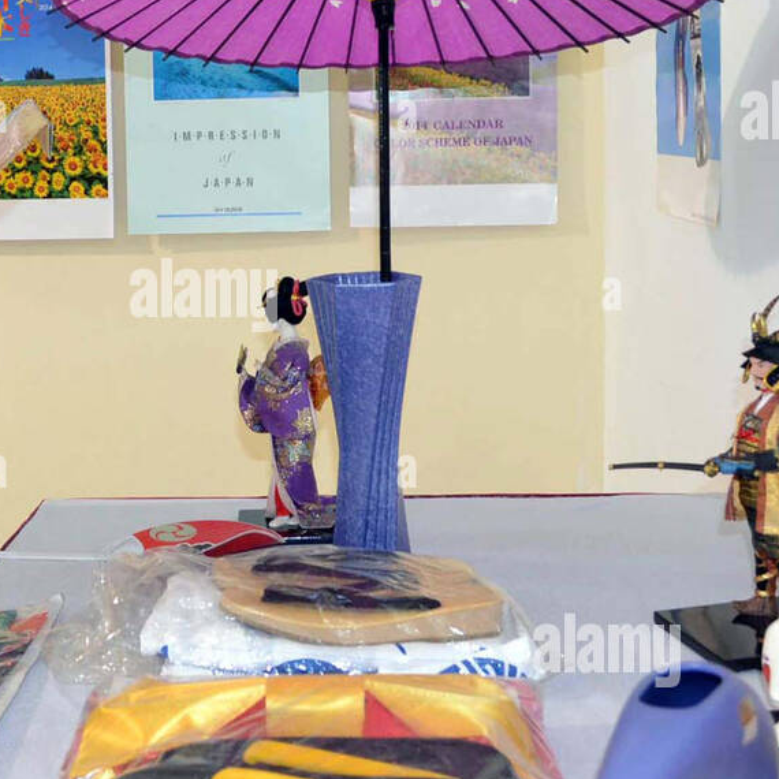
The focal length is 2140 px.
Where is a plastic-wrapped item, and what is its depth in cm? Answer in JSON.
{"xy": [309, 778], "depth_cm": 144.6}
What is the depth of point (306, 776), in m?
1.448
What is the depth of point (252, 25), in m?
2.171
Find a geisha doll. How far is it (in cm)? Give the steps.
Position in the image: (287, 412)
Opposite edges: (279, 280), (294, 530)
Size in pixels = √((294 − 279)² + (530 − 280)²) = 250 px
True size ≈ 25.2 cm
Distance = focal length × true size ÷ size in pixels = 2140 × 25.2 ÷ 250 = 215.7 cm
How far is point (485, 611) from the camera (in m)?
1.694
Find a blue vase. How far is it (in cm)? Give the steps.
Position in the image: (365, 395)
Opposite edges: (362, 271), (373, 544)
Size in pixels = √((373 − 362)² + (544 − 271)²) = 273 px
True size ≈ 24.9 cm
Distance = focal length × true size ÷ size in pixels = 2140 × 24.9 ÷ 273 = 195.2 cm
